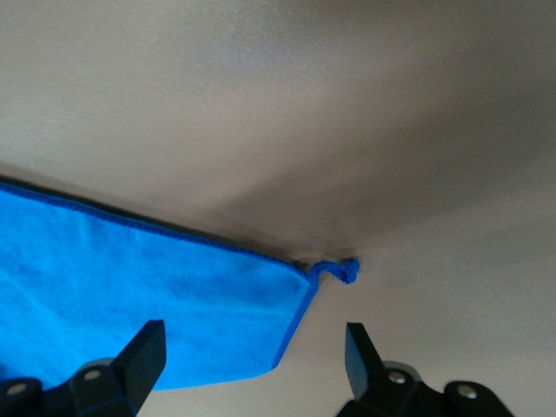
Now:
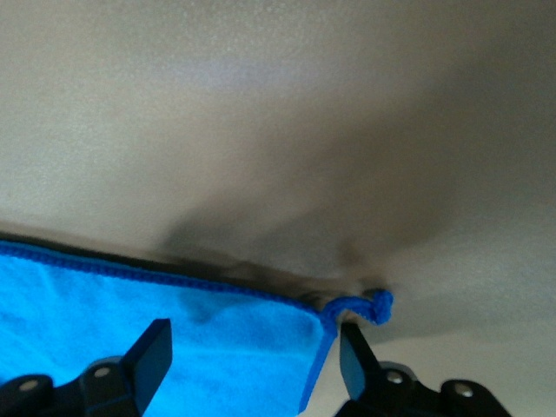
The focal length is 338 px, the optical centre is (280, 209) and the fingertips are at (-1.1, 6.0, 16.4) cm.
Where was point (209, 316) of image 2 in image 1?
[217, 275]
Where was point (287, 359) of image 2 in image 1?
[272, 317]
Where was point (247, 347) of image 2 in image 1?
[242, 305]
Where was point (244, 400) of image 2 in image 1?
[226, 358]
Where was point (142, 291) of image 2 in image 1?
[165, 250]
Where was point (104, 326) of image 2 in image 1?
[118, 282]
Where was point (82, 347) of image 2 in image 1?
[91, 301]
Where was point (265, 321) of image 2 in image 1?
[262, 281]
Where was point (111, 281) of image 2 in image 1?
[141, 240]
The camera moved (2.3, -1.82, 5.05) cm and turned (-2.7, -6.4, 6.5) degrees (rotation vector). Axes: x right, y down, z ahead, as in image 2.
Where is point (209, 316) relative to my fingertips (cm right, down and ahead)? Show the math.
In image 1: (217, 275)
Lens distortion: small
Without the rotation = (217, 275) rotated by (2.7, 6.4, -6.5) degrees = (262, 262)
Shift in y = 262 - 316 = -54 px
Pixels from centre = 262 - 209 = 53 px
Depth = (focal length · move down - pixels from centre · move ahead) / shift = (338 · (-1.82) - 53 · 5.05) / (-54) = (-615.16 - 267.65) / (-54) = -882.81 / (-54) = 16.3 cm
Right of the camera = (x - centre x) · depth / focal length = (209 - 280) · 16.3 / 338 = -3.4 cm
Down from the camera = (y - centre y) · depth / focal length = (316 - 209) · 16.3 / 338 = 5.2 cm
Offset = (right, down, depth) - fingertips = (-3.4, 5.2, 16.3) - (-1.1, 6.0, 16.4) = (-2.3, -0.8, -0.1) cm
Is that point where the fingertips would close? maybe
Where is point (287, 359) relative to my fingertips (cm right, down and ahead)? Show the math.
In image 1: (272, 317)
Lens distortion: small
Without the rotation = (272, 317) rotated by (2.7, 6.4, -6.5) degrees = (321, 298)
Shift in y = 298 - 359 = -61 px
Pixels from centre = 298 - 209 = 89 px
Depth = (focal length · move down - pixels from centre · move ahead) / shift = (338 · (-1.82) - 89 · 5.05) / (-61) = (-615.16 - 449.45) / (-61) = -1064.61 / (-61) = 17.5 cm
Right of the camera = (x - centre x) · depth / focal length = (287 - 280) · 17.5 / 338 = 0.4 cm
Down from the camera = (y - centre y) · depth / focal length = (359 - 209) · 17.5 / 338 = 7.8 cm
Offset = (right, down, depth) - fingertips = (0.4, 7.8, 17.5) - (-1.1, 6.0, 16.4) = (1.5, 1.8, 1.1) cm
Is that point where the fingertips would close? no
